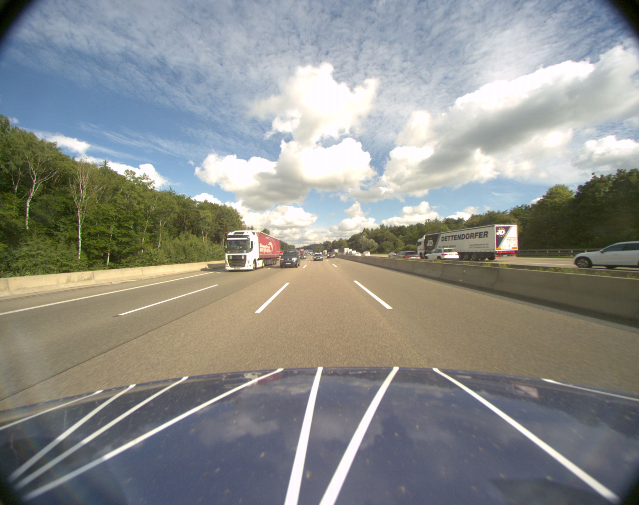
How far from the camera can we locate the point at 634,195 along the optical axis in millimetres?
27230

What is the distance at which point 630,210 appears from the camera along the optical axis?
26899 mm

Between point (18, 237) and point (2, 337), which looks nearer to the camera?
point (2, 337)

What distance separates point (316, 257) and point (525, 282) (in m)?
36.9

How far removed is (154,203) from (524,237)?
56736 mm

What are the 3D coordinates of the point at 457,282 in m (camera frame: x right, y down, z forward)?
(6.07, 1.23, 9.92)

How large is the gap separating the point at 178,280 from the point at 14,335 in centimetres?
1095

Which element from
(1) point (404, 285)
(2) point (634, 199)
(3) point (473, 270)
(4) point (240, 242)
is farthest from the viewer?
(2) point (634, 199)

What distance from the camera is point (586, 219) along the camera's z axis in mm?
30283

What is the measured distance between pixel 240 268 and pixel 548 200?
47.0 meters

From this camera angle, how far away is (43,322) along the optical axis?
239 inches

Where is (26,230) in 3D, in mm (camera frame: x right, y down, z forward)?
(-34608, -2870, 26364)

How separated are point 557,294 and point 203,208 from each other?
267 feet

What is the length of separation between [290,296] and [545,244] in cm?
4561

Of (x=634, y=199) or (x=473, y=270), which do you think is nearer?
(x=473, y=270)

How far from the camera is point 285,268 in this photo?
24.4 meters

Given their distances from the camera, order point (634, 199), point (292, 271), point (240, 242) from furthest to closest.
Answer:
point (634, 199), point (240, 242), point (292, 271)

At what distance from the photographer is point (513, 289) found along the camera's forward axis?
716 centimetres

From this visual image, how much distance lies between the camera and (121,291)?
37.6 ft

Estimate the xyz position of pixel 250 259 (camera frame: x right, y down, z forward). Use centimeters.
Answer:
(-642, 44, 2062)

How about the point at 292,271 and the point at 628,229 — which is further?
the point at 628,229

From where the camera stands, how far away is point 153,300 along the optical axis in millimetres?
8738

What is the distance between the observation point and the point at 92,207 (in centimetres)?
2970
